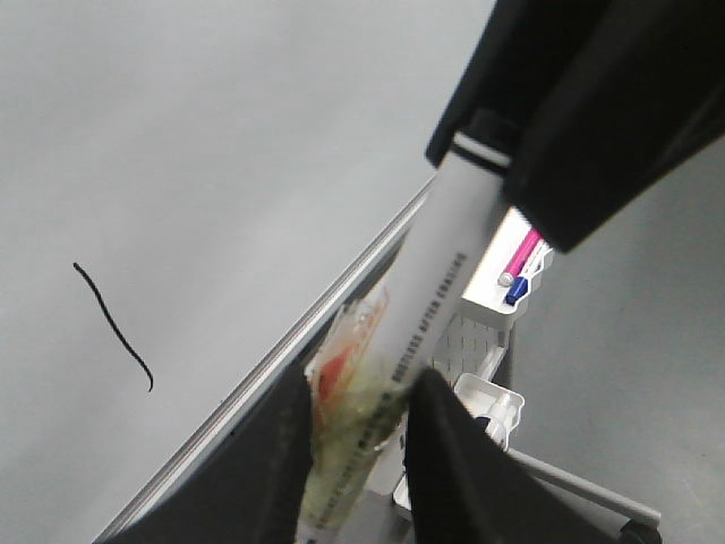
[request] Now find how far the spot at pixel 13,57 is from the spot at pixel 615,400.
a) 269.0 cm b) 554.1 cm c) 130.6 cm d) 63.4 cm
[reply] c
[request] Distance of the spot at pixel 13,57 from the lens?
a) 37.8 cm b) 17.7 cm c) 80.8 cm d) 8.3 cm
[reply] b
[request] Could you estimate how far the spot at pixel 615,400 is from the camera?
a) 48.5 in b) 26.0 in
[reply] a
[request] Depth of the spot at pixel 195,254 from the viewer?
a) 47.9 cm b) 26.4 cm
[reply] b
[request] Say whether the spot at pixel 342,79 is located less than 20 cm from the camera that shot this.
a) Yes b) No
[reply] b
